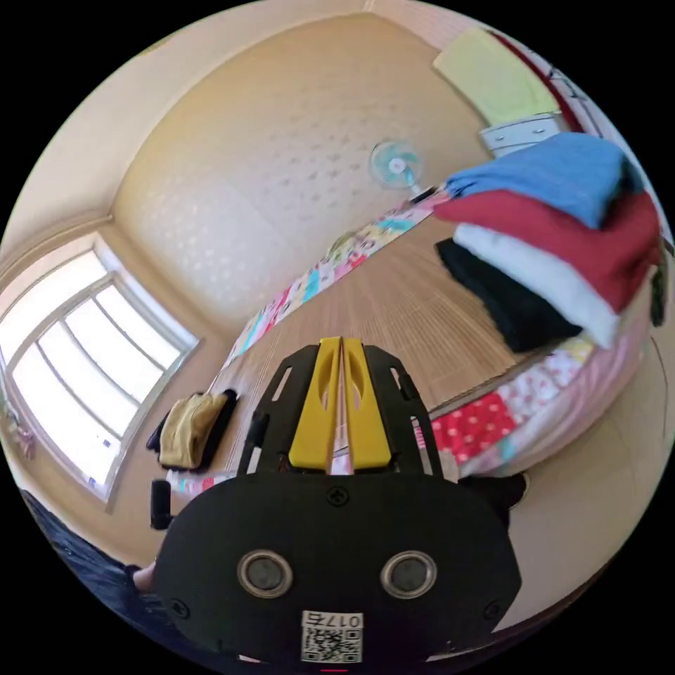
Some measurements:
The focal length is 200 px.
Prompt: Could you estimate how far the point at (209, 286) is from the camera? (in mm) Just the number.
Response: 1763

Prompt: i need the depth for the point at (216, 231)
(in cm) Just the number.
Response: 144.2

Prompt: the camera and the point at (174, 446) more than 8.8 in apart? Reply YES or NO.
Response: YES

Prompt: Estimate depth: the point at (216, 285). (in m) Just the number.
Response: 1.757

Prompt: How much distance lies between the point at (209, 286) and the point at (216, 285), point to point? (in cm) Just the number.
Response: 8.6

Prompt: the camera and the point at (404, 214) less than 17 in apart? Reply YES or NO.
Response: NO

